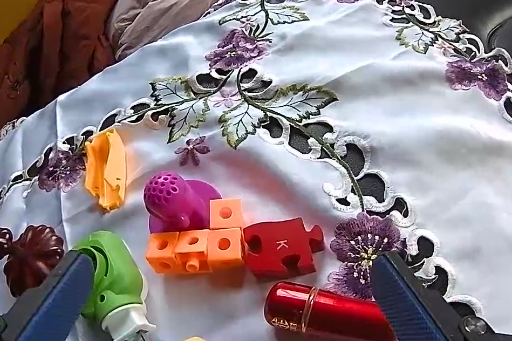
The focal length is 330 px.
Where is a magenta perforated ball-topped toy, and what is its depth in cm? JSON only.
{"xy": [178, 203], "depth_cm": 20.0}
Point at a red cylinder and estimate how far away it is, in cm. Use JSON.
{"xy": [294, 307], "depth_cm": 15.0}
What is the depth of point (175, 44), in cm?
35.7
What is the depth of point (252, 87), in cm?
28.2
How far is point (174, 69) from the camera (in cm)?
33.1
